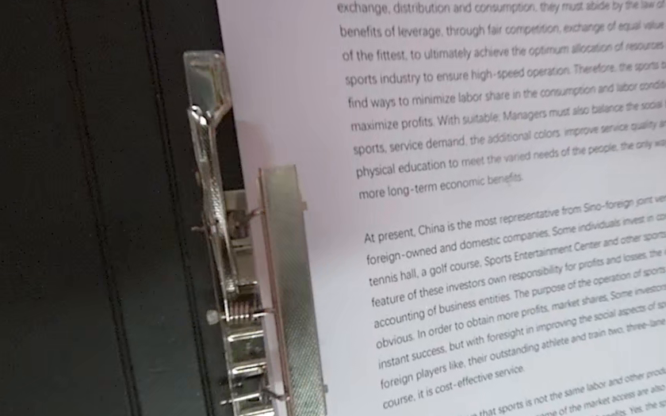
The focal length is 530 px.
The z-distance from the camera to the surface at [648, 143] is 19 cm.
Along the camera's viewing axis, the surface at [31, 53] is 16 cm out.
The range from the camera to the surface at [167, 340] is 16 cm.
The surface at [31, 53] lies at a distance from the surface at [596, 20] of about 17 cm.
